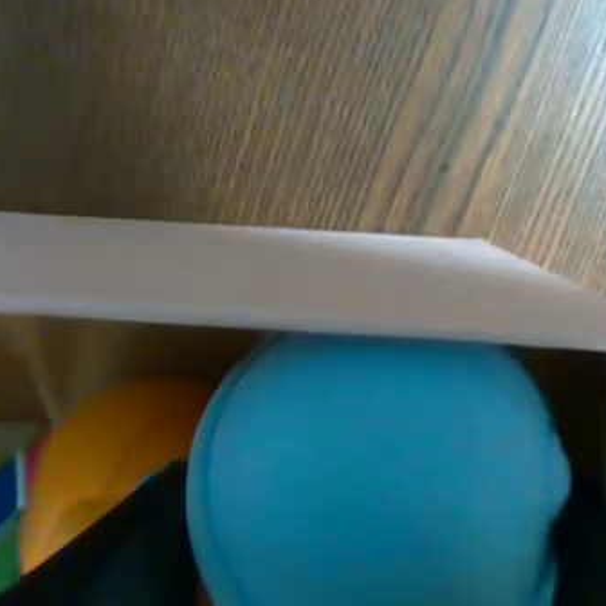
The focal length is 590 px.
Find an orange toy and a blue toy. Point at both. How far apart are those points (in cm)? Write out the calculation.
Orange toy: at (123, 435), depth ~ 13.1 cm
Blue toy: at (379, 480), depth ~ 7.3 cm
Difference across the image ~ 5.7 cm
Depth difference = 13.1 - 7.3 = 5.8 cm
Distance = sqrt(difference across the image**2 + depth difference**2) = sqrt(5.7**2 + 5.8**2) = 8.1 cm
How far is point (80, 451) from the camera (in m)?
0.130
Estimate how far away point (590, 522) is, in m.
0.071
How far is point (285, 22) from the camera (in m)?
0.159
